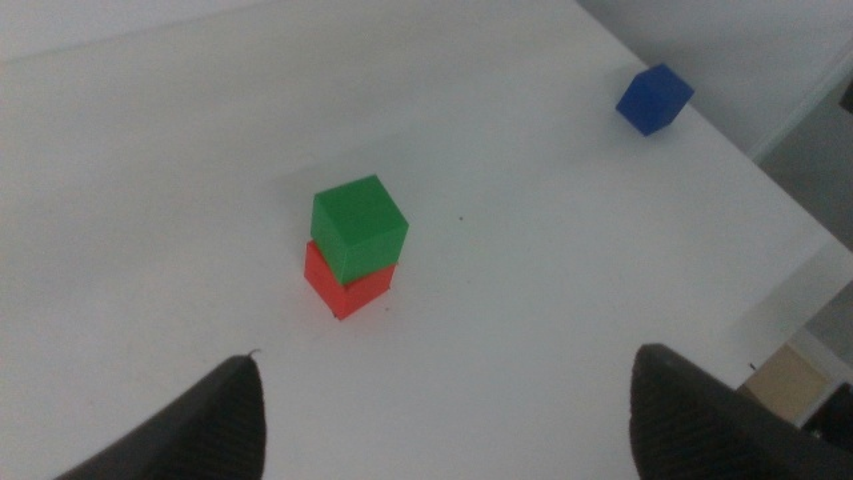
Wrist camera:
To be in line with the red cube at x=348, y=298, the fingertips should slide 0.063 meters to the left.
Only counting the approach direction, the green cube at x=360, y=226 is forward of the fingertip plane by 0.288 meters.
Measured left/right from the fingertips, the green cube at x=360, y=226 sits 0.048 meters to the left.
The axial distance from the jaws to the red cube at x=348, y=298 is 0.313 meters.
